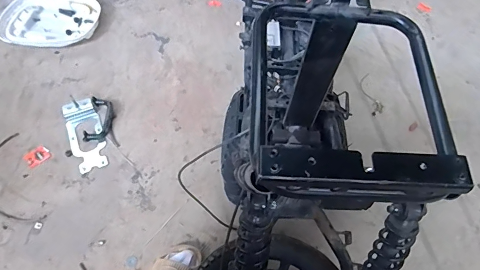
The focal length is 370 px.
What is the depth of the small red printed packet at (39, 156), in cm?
110.2
